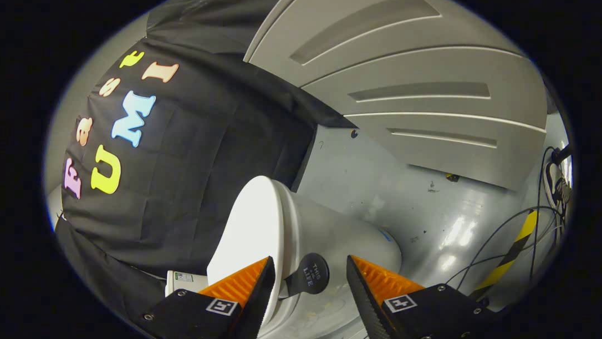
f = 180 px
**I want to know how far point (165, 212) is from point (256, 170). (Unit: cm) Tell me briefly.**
The distance separating point (165, 212) and point (256, 170) is roughly 65.9cm.

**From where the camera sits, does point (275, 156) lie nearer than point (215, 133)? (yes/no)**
no

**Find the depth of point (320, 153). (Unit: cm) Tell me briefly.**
The distance between the lens and point (320, 153) is 102.5cm.

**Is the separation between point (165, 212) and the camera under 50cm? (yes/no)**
no

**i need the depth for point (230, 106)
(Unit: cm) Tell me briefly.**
The z-distance from the camera to point (230, 106) is 101.1cm.

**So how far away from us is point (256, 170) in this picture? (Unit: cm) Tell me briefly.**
In camera coordinates, point (256, 170) has a depth of 109.9cm.

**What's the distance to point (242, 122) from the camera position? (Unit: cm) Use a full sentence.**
As far as I can tell, point (242, 122) is 105.1cm from the camera.

